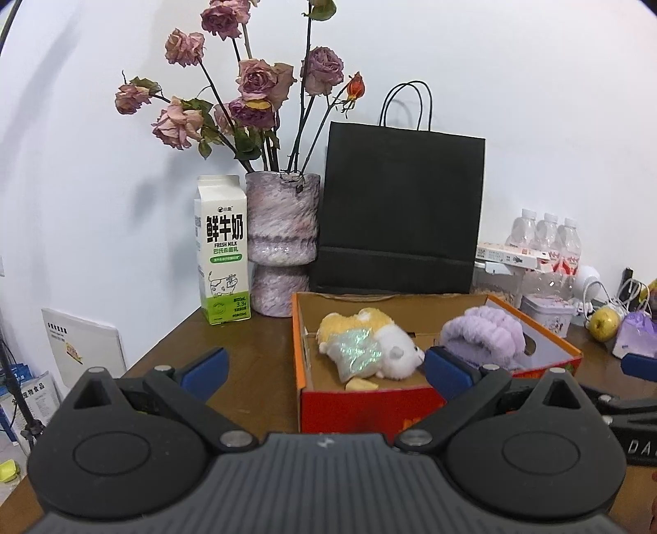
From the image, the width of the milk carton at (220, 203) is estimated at 3 inches.
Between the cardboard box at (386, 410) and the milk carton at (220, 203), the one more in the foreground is the cardboard box.
